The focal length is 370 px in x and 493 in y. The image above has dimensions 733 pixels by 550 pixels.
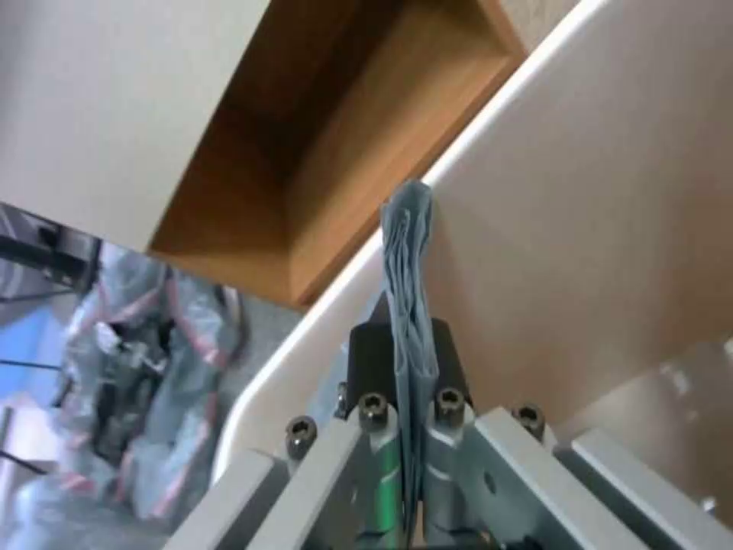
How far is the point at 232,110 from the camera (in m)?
0.684

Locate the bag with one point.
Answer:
[409, 289]

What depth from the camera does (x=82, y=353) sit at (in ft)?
3.518

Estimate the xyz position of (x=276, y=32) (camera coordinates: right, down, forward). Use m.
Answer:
(-0.153, -0.310, 0.631)

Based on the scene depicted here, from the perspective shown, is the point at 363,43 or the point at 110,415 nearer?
the point at 363,43

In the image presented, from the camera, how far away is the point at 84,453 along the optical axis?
40.08 inches

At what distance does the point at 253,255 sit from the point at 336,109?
21.7 centimetres

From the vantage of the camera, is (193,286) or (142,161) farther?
(193,286)

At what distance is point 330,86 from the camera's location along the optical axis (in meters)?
0.622

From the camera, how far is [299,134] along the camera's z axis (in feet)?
2.181

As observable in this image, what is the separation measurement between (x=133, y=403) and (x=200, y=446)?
0.914 ft

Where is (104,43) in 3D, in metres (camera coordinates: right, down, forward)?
(-0.207, -0.136, 0.291)

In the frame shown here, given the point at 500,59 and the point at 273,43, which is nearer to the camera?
the point at 500,59

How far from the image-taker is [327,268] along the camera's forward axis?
0.546 metres

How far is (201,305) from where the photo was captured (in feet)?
2.489

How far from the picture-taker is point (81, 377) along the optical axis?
1.074 meters

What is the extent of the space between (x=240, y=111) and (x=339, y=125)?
23.4 cm

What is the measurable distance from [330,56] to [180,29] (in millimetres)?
376
